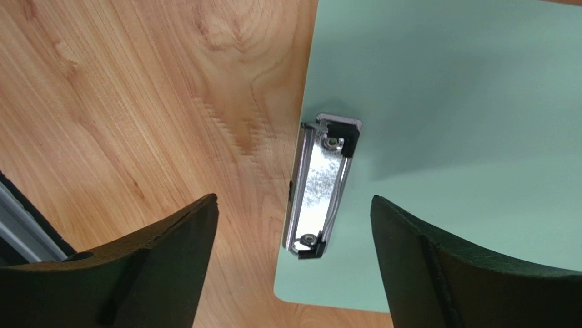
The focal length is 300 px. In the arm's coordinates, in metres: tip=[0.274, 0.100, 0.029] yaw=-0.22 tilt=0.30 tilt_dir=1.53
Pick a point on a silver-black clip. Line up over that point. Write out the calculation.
Silver-black clip: pixel (328, 137)
Going straight down, the gripper lands at: (295, 184)
Offset right in the image ≈ 0.016 m
Offset up in the image ≈ 0.031 m
Image right, in the arm's axes = (cos(yaw), sin(yaw)) = (cos(-0.22), sin(-0.22)) = (0.976, -0.218)
Image up, in the arm's axes = (-sin(yaw), cos(yaw)) = (0.218, 0.976)
Move = offset right · image right + offset up · image up = 0.016 · (0.976, -0.218) + 0.031 · (0.218, 0.976) = (0.022, 0.027) m
New position = tip + move = (0.274, 0.100) + (0.022, 0.027) = (0.296, 0.127) m
Distance to move = √(0.022² + 0.027²) = 0.035 m
Lined up before moving (within 0.02 m)? 0.035 ≥ 0.02, so no
